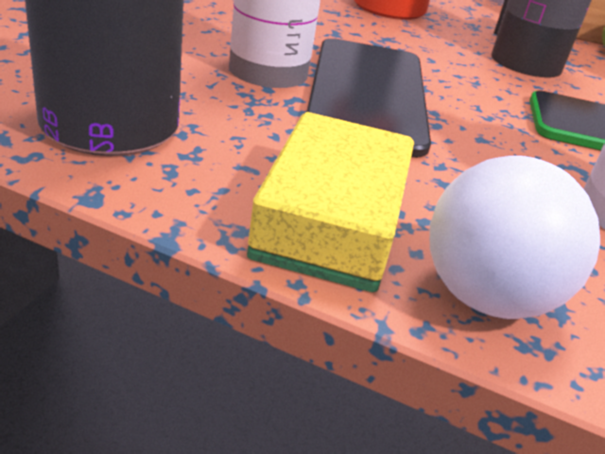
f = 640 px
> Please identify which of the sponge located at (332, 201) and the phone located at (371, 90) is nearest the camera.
The sponge.
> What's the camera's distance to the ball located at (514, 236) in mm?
The depth is 232mm.
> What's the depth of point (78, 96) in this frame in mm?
Close to 306mm.
